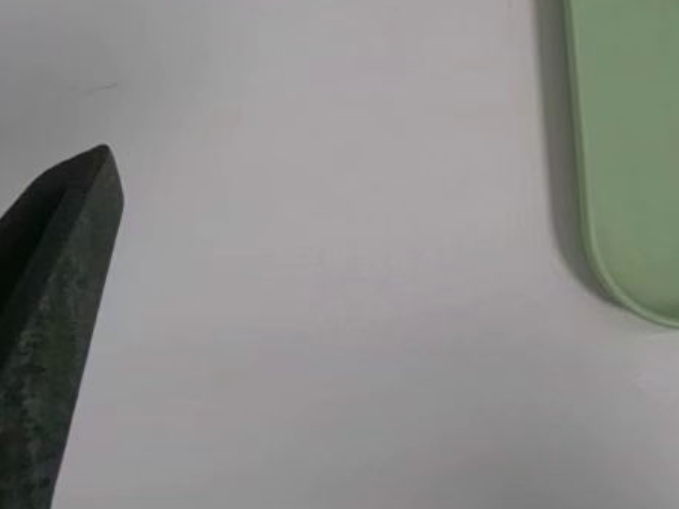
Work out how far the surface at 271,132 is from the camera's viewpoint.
309 millimetres

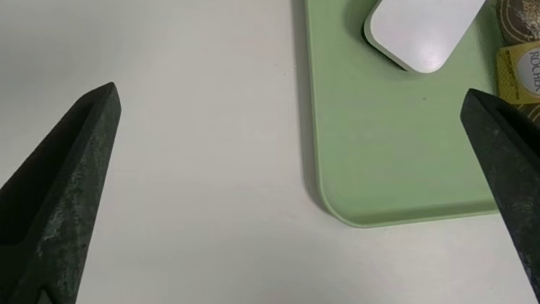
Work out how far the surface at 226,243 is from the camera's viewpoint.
327 millimetres

